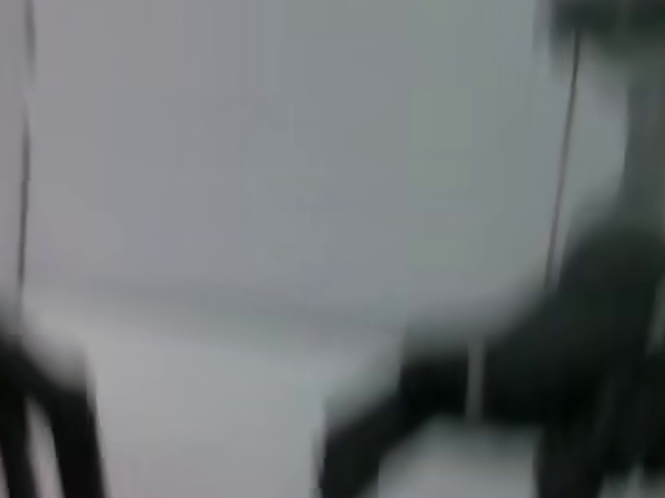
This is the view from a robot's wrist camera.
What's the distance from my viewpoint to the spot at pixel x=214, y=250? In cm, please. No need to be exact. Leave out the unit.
87
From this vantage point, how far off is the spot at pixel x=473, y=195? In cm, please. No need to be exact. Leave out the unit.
82
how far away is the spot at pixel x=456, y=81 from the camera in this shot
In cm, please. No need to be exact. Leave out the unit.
80
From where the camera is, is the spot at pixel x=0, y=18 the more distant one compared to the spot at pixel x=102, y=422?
yes
